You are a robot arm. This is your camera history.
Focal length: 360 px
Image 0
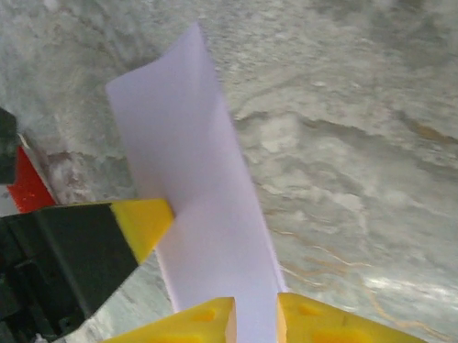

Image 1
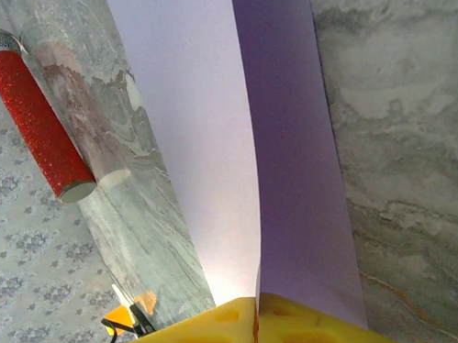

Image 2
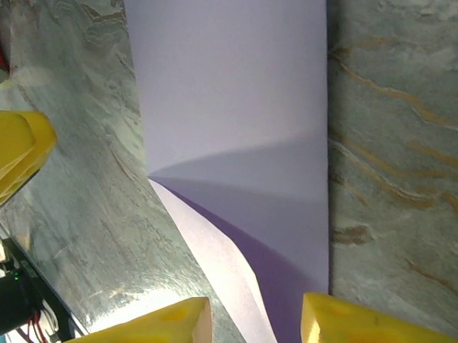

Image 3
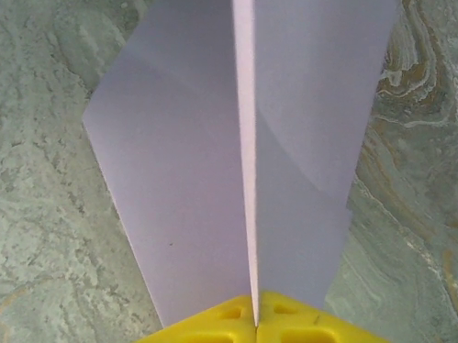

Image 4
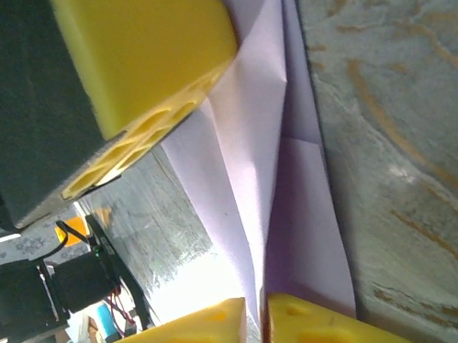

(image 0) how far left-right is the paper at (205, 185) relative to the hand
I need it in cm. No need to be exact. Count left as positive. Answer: +3
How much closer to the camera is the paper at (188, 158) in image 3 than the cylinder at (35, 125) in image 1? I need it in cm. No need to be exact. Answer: 24
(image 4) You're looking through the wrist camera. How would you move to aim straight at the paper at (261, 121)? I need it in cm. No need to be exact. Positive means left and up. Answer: [+0, +5]
